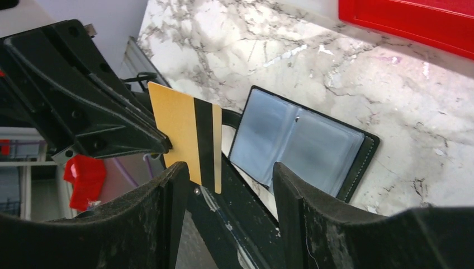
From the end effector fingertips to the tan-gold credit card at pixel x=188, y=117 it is 41 millimetres.
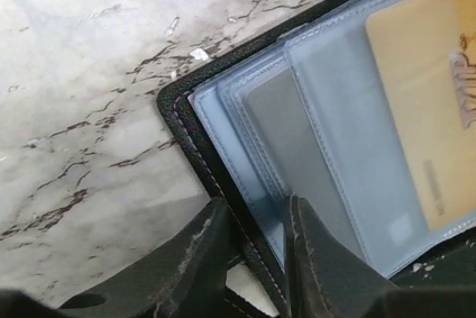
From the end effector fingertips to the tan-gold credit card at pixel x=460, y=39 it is 79 millimetres.
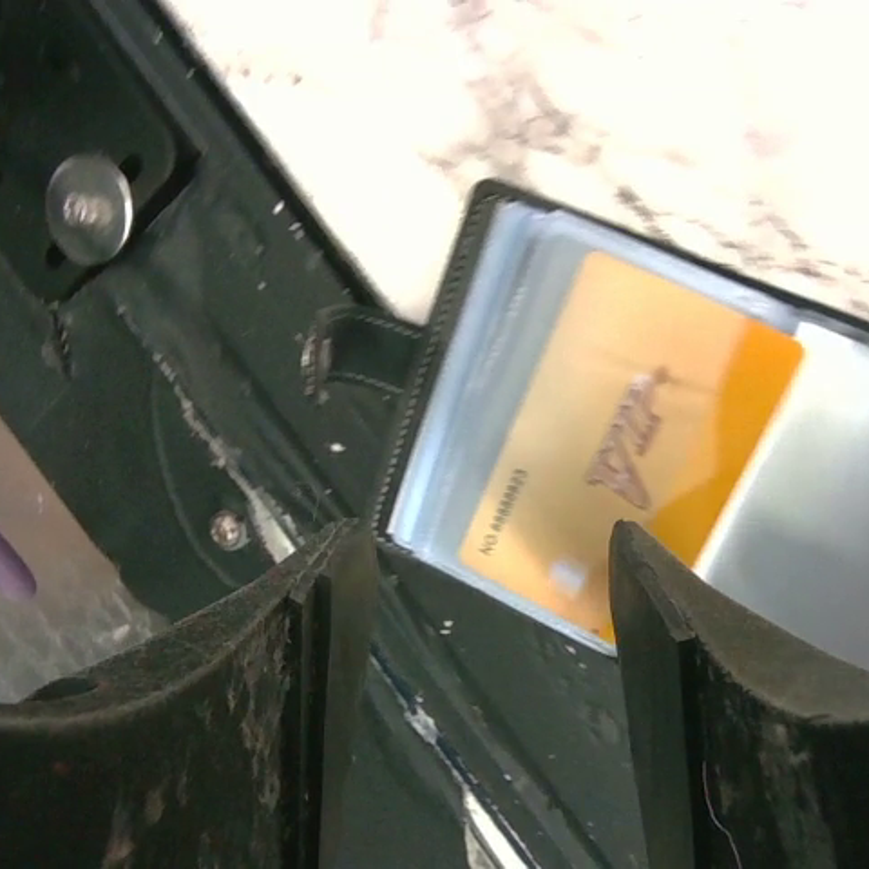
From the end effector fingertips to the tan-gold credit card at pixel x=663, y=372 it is 60 millimetres.
